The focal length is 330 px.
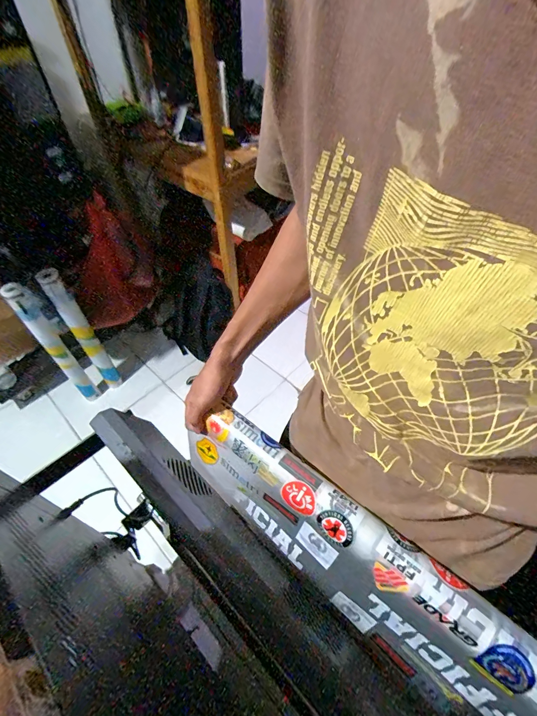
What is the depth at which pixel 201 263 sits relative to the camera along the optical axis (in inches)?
56.52

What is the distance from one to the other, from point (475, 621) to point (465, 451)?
0.216 metres

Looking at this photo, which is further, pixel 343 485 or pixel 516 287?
pixel 343 485

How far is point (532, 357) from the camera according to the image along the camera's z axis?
19.7 centimetres

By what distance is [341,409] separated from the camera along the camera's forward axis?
1.120 ft

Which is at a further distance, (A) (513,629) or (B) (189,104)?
(B) (189,104)

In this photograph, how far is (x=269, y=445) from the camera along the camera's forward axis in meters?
0.460

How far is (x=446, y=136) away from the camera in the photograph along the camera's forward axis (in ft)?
0.538

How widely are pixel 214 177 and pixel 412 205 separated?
41.70 inches

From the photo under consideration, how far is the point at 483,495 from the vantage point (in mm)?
300

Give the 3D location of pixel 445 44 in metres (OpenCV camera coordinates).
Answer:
(0.080, -0.142, 0.148)

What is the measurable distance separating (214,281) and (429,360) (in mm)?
1322

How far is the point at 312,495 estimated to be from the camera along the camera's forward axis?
0.418 metres

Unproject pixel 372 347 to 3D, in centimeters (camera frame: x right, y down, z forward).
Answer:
(8.9, -0.9, 28.2)

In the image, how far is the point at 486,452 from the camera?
0.853ft

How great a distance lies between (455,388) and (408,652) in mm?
379

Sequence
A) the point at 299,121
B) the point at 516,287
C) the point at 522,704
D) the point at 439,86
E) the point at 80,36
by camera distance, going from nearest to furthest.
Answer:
1. the point at 439,86
2. the point at 516,287
3. the point at 299,121
4. the point at 522,704
5. the point at 80,36

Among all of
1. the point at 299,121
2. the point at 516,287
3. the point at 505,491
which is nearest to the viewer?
the point at 516,287

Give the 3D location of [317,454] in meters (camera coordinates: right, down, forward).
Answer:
(0.074, 0.144, 0.491)

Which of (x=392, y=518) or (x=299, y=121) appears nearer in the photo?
(x=299, y=121)

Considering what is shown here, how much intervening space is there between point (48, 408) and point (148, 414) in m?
0.470

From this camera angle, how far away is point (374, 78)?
17.8 centimetres

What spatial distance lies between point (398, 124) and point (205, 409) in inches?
15.71
